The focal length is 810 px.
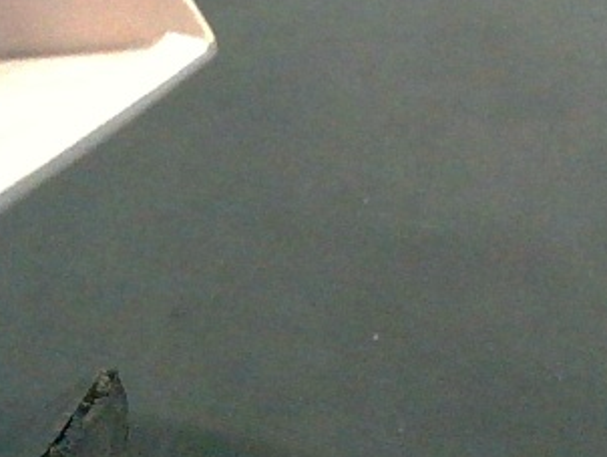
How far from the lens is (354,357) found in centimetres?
42.3

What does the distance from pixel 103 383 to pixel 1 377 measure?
0.35 metres

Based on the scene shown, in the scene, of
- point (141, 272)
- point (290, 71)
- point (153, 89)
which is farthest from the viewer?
point (290, 71)

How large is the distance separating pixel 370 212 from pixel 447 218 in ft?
0.16

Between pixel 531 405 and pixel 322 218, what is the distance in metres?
0.18

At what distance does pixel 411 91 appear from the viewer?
2.150 ft

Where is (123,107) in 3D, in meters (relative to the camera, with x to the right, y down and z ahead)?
(-0.055, -0.037, 0.254)

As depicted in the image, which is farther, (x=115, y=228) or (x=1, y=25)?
(x=115, y=228)

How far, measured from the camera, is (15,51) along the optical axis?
0.34m

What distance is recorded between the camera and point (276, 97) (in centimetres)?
63.6

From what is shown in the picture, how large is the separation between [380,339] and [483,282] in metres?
0.08

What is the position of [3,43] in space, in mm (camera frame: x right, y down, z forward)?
(-121, -75, 335)

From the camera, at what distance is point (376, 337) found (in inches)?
17.14

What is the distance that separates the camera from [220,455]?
377mm

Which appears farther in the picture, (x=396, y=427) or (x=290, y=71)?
(x=290, y=71)

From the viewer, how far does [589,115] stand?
2.094 feet

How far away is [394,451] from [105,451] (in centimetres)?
30.1

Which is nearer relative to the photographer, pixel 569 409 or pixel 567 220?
pixel 569 409

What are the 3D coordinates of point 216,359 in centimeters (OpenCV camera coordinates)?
(-4.4, 6.8, 42.2)

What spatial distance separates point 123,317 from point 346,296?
0.12 metres

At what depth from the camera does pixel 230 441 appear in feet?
1.26

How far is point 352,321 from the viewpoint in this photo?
44.3cm

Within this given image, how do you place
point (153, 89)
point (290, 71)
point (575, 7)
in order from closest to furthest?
1. point (153, 89)
2. point (290, 71)
3. point (575, 7)
